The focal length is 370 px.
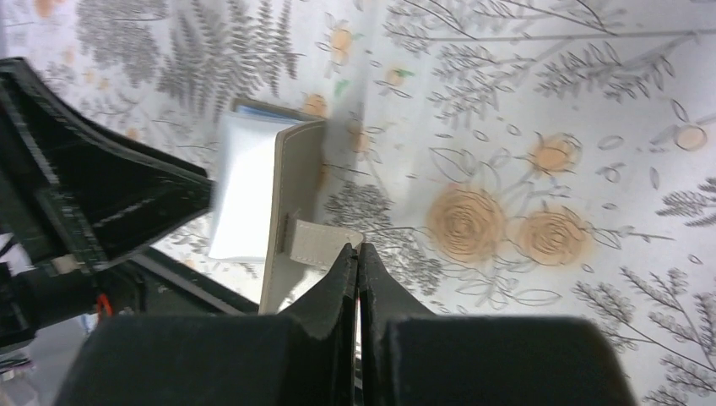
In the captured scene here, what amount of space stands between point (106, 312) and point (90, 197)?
30.3cm

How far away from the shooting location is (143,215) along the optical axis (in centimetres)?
20.0

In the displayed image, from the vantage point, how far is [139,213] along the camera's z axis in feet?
0.65

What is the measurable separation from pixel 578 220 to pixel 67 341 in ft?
2.12

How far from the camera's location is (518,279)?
18.2 centimetres

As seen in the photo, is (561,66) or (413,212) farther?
(413,212)

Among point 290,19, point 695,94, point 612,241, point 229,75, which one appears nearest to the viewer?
point 695,94

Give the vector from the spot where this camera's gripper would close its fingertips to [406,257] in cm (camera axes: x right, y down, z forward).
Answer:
(2.7, 1.1, 6.4)

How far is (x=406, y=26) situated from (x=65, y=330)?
609mm

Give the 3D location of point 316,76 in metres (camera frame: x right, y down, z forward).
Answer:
(-0.028, -0.081, 0.226)

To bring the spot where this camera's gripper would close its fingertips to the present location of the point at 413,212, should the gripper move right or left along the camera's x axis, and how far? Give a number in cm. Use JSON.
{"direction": "right", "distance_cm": 3.0}

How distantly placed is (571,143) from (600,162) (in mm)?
15

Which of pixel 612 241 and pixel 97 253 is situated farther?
pixel 97 253

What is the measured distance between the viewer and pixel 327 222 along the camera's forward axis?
9.41 inches

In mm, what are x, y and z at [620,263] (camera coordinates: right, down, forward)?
(114, 25, 159)

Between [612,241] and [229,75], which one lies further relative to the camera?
[229,75]

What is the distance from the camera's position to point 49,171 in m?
0.16

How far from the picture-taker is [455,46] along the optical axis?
180 millimetres

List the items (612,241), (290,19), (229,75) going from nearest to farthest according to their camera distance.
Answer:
(612,241)
(290,19)
(229,75)

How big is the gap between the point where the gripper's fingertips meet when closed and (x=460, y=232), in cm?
7.0

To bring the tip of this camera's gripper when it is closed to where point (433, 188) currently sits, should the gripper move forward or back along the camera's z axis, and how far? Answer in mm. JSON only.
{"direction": "forward", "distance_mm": 48}

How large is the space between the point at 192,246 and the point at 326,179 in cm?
16.1

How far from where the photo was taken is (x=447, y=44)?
0.18 meters

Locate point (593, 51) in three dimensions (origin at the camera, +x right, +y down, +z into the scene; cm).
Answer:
(9.8, -6.6, 15.2)

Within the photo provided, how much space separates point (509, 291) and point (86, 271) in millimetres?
212

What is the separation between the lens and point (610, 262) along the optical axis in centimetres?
16.1

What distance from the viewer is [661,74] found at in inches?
5.60
